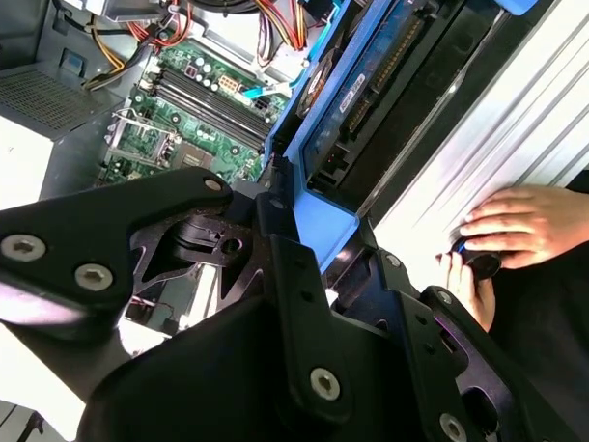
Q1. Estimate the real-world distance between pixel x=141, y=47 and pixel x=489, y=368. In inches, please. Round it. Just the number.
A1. 16

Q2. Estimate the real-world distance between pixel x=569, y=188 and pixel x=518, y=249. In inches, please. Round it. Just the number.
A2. 5

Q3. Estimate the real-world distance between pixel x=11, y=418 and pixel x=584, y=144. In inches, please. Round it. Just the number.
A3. 59

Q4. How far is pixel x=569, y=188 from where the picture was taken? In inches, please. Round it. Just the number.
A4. 20

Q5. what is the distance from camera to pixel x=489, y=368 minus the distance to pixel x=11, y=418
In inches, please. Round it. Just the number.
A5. -39

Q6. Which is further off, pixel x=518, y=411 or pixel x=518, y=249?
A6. pixel x=518, y=249

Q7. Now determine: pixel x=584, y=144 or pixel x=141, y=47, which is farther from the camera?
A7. pixel x=584, y=144

